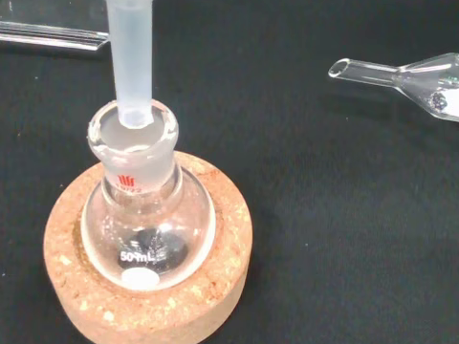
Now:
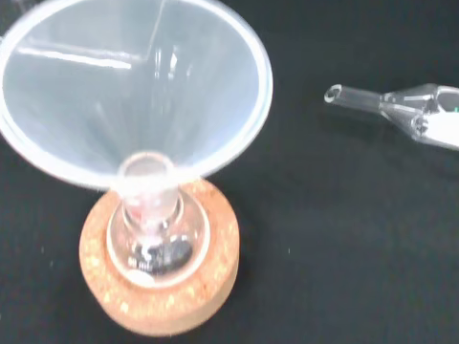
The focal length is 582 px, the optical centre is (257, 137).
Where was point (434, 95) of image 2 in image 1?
[456, 63]
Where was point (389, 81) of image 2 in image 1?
[397, 58]
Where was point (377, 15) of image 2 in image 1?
out of view
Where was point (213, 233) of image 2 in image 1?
[219, 219]
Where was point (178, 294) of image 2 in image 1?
[179, 296]
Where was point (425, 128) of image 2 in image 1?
[444, 105]
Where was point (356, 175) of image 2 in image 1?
[373, 157]
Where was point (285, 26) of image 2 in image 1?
[275, 2]
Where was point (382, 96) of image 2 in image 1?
[396, 70]
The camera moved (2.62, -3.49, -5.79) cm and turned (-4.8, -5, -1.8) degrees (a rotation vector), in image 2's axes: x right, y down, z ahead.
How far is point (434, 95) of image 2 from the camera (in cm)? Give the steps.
Match in image 1: (456, 63)
Lens distortion: small
Without the rotation = (456, 63) rotated by (4.8, 5, 1.8) degrees = (521, 17)
Disparity in x = 521 − 434 = 87 px
Pixels from centre = 521 − 257 = 264 px
Depth = (focal length × move right − pixels from centre × move ahead) / disparity = (582 × 2.62 − 264 × (-5.79)) / 87 = (1524.84 − (-1528.56)) / 87 = 3053.4 / 87 = 35.1 cm
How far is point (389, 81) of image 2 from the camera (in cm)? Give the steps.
Match in image 1: (397, 58)
Lens distortion: small
Without the rotation = (397, 58) rotated by (4.8, 5, 1.8) degrees = (458, 10)
Disparity in y = 10 − 81 = -71 px
Pixels from centre = 10 − 137 = -127 px
Depth = (focal length × move down − pixels from centre × move ahead) / disparity = (582 × (-3.49) − (-127) × (-5.79)) / (-71) = (-2031.18 − 735.33) / (-71) = -2766.51 / (-71) = 39.0 cm
